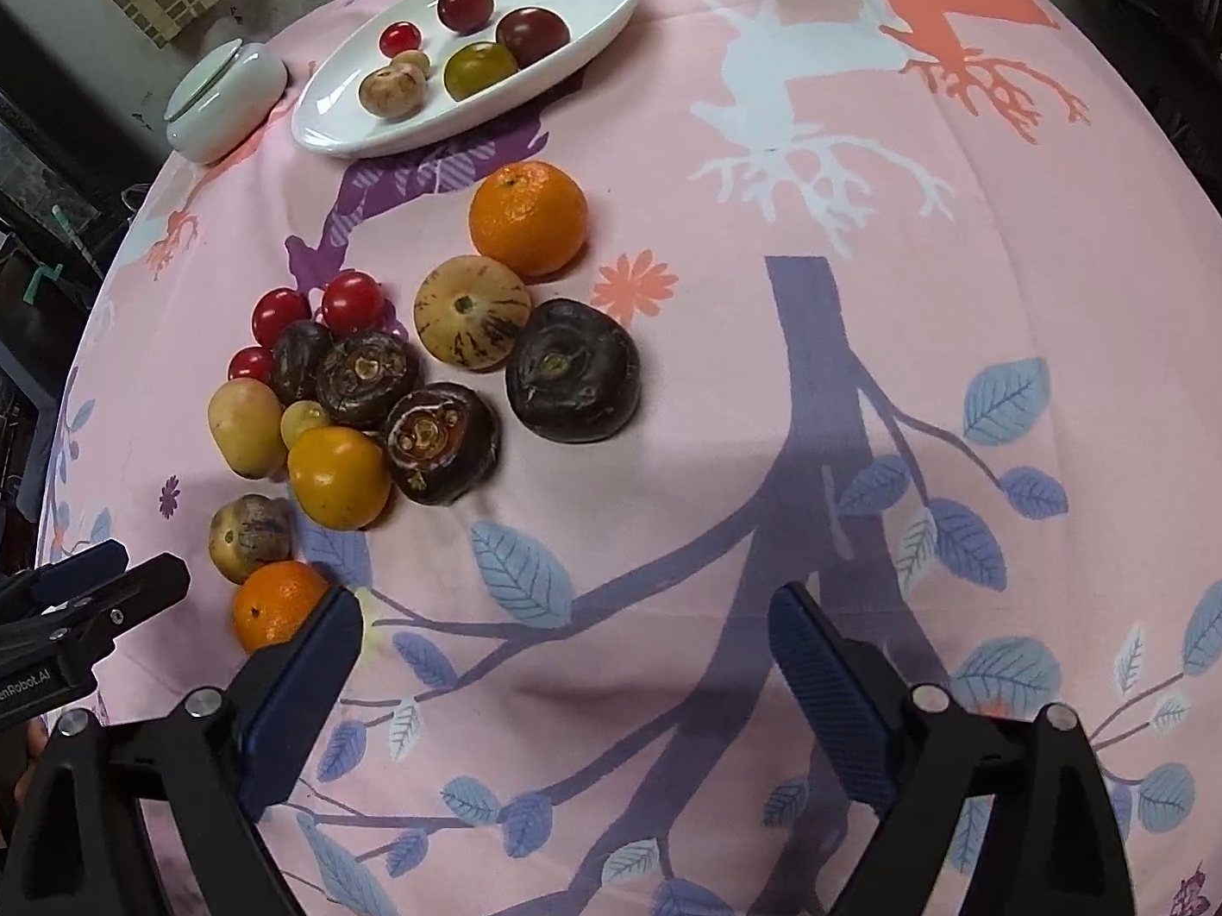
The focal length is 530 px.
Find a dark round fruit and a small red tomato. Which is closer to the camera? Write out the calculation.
Dark round fruit: pixel (573, 377), depth ≈ 16.5 cm
Small red tomato: pixel (352, 303), depth ≈ 21.2 cm
Depths: 16.5 < 21.2
Closer to the camera: dark round fruit
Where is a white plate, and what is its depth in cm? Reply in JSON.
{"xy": [323, 128], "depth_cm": 28.5}
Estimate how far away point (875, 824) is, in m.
0.108
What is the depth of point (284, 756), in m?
0.068
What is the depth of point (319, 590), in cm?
18.2
